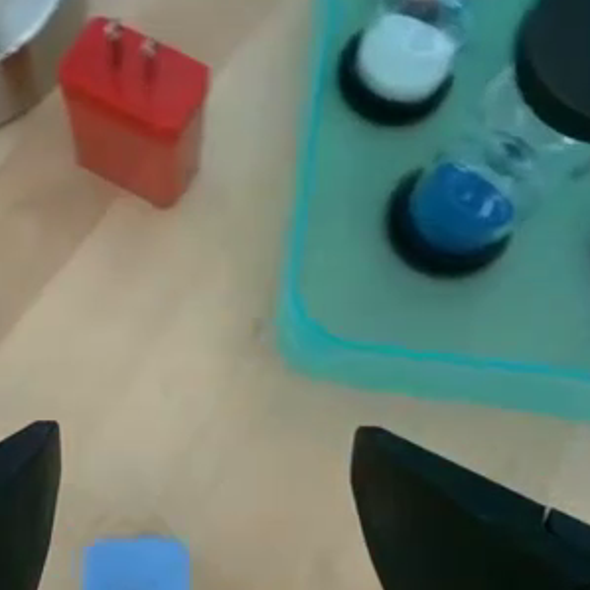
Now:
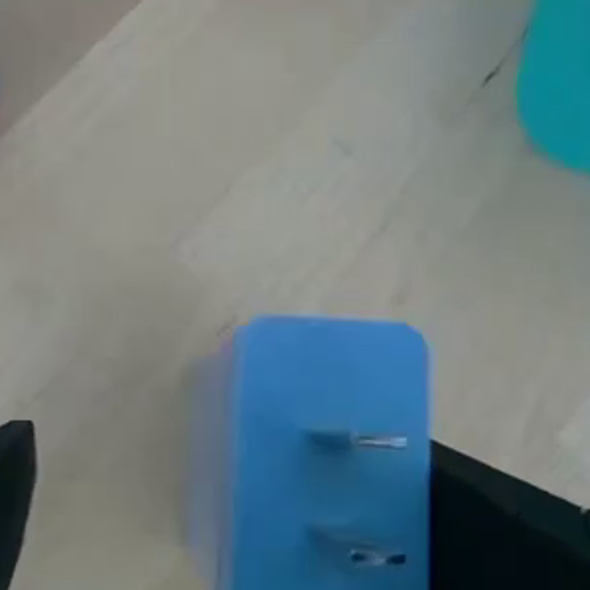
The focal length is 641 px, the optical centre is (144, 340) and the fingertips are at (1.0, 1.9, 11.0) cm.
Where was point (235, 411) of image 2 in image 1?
out of view
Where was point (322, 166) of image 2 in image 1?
[154, 403]
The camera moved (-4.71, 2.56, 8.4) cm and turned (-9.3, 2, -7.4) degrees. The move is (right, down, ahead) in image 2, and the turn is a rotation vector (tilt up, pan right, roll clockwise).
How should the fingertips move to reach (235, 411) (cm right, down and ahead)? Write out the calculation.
Same point in image 1: out of view, so can't triangulate
Estimated depth: about 9.1 cm
Right of the camera = (x - centre x) * depth / focal length = (235 - 144) * 9.1 / 641 = 1.3 cm
Down from the camera = (y - centre y) * depth / focal length = (411 - 340) * 9.1 / 641 = 1.0 cm
From the fingertips = (right, down, depth) - fingertips = (1.3, 1.0, 9.1) - (1.0, 1.9, 11.0) = (0.3, -0.9, -1.9) cm
Is that point where the fingertips would close? maybe
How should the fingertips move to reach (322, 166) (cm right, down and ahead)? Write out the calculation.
Same point in image 1: (154, 403)
Lens distortion: small
With the camera's turn undone = (154, 403) rotated by (9.3, -2, 7.4) degrees = (130, 298)
Disparity in x = 130 - 322 = -192 px
Pixels from centre = 130 - 144 = -14 px
Depth = (focal length * move right - pixels from centre * move ahead) / disparity = (641 * (-4.71) - (-14) * 8.4) / (-192) = (-3019.11 - (-117.6)) / (-192) = -2901.51 / (-192) = 15.1 cm
Right of the camera = (x - centre x) * depth / focal length = (322 - 144) * 15.1 / 641 = 4.2 cm
Down from the camera = (y - centre y) * depth / focal length = (166 - 340) * 15.1 / 641 = -4.1 cm
From the fingertips = (right, down, depth) - fingertips = (4.2, -4.1, 15.1) - (1.0, 1.9, 11.0) = (3.2, -6.0, 4.1) cm
Is that point where the fingertips would close? no
